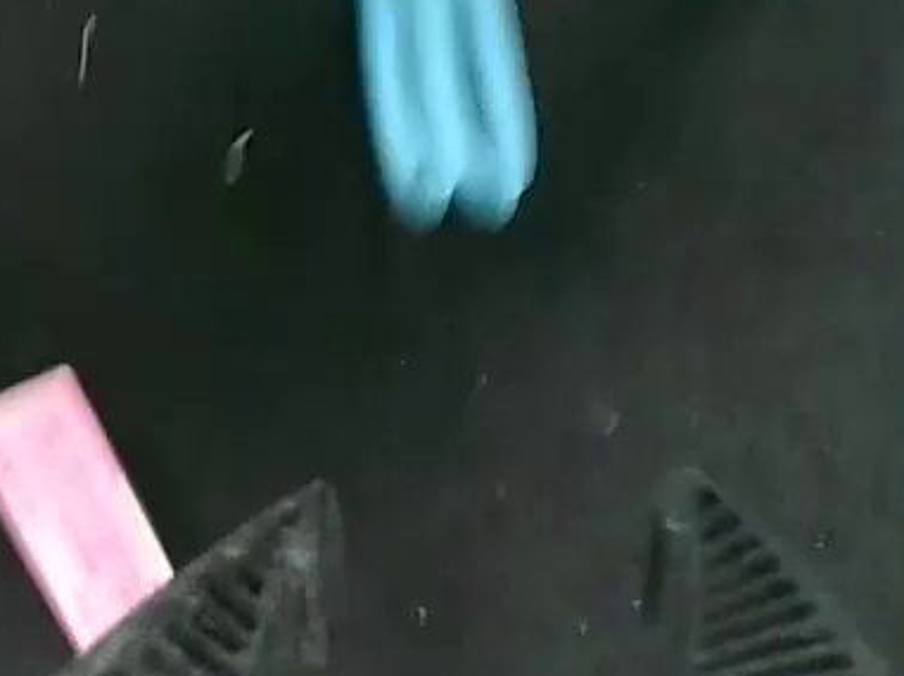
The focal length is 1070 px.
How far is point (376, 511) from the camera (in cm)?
17.8
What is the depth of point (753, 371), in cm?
19.8
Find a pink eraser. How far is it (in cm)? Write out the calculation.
Pixel: (62, 532)
Edges: (8, 537), (127, 478)
Span in pixels = sqrt((127 - 8)**2 + (537 - 478)**2) = 133 px
Physical span ~ 1.9 cm
Depth = focal length * physical span / span in pixels = 1070 * 1.9 / 133 = 15.3 cm
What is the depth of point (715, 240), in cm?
19.6
